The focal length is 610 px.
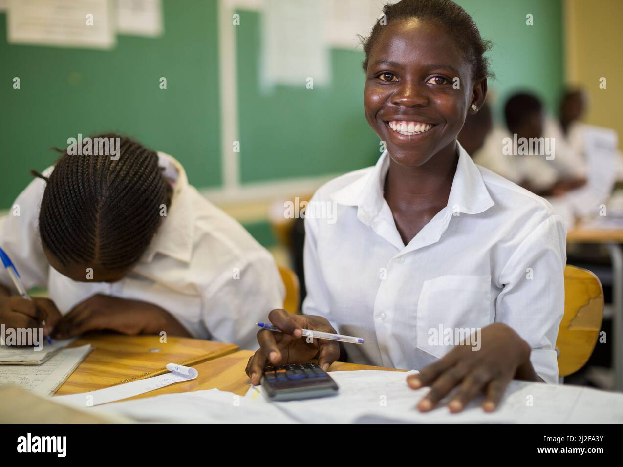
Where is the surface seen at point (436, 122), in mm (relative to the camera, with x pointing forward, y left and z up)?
(1169, -239, 212)

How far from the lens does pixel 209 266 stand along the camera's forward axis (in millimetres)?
1432

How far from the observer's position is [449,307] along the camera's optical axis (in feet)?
3.88

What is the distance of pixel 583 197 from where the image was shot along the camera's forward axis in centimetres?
330

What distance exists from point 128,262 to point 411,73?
0.68 m

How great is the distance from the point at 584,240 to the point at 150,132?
219cm

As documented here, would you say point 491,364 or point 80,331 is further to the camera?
point 80,331

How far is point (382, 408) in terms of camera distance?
2.75ft

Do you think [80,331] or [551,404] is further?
[80,331]

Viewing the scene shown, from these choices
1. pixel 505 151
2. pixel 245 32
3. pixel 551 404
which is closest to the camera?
pixel 551 404

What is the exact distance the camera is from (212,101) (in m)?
3.57

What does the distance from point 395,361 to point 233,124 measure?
2.75 meters

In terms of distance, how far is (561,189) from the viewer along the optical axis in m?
3.56

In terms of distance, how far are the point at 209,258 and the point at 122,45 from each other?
1.96 metres

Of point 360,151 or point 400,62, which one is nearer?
point 400,62

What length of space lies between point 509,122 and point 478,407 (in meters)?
3.68

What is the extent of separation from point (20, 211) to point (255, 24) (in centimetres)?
270

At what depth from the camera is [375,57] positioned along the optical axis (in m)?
1.21

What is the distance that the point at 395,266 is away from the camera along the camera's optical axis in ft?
4.04

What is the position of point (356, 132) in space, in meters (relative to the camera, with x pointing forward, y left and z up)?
(4.74, -0.35, 0.78)

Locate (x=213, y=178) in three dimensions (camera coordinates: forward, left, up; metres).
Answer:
(3.64, 0.59, 0.33)

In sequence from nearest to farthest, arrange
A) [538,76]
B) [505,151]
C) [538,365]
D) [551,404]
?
[551,404] < [538,365] < [505,151] < [538,76]

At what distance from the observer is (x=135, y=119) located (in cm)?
314
